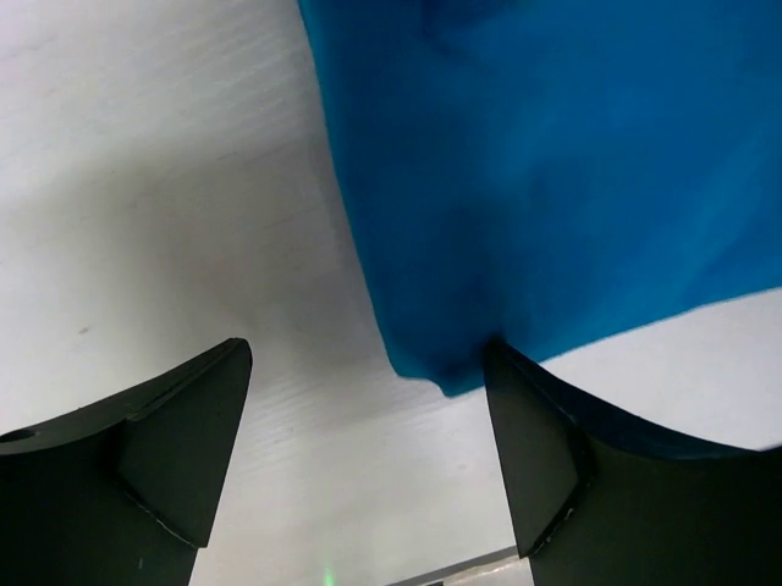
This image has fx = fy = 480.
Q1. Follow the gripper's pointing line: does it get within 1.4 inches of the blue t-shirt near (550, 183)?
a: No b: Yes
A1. a

